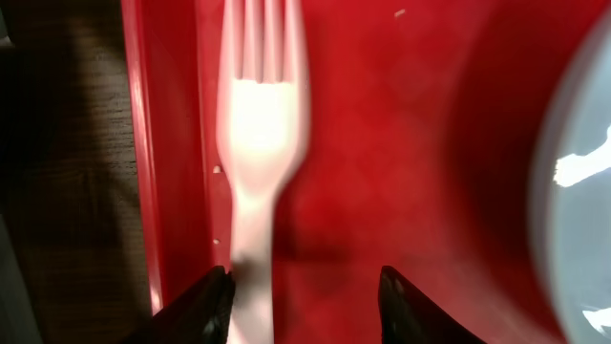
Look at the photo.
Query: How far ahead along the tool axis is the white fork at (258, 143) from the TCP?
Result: 16mm forward.
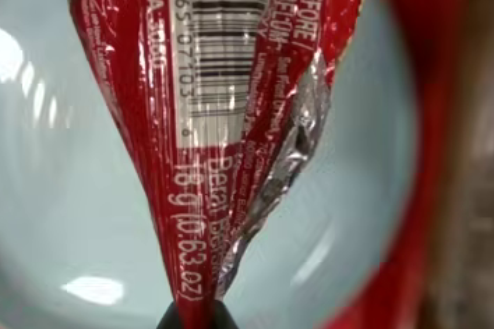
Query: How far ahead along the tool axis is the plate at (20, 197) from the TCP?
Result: 85mm forward.
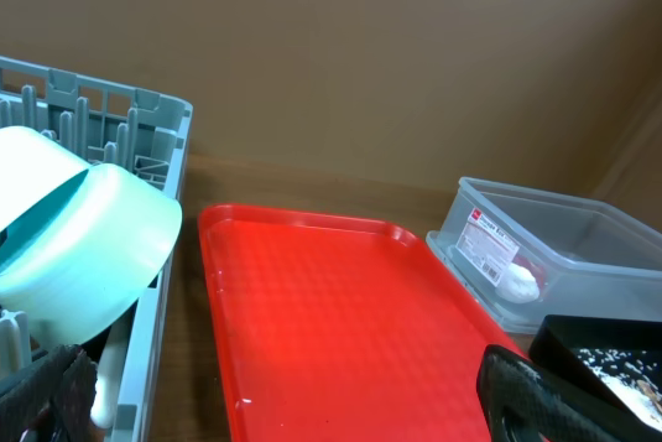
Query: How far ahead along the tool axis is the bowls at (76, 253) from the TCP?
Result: 96mm forward.
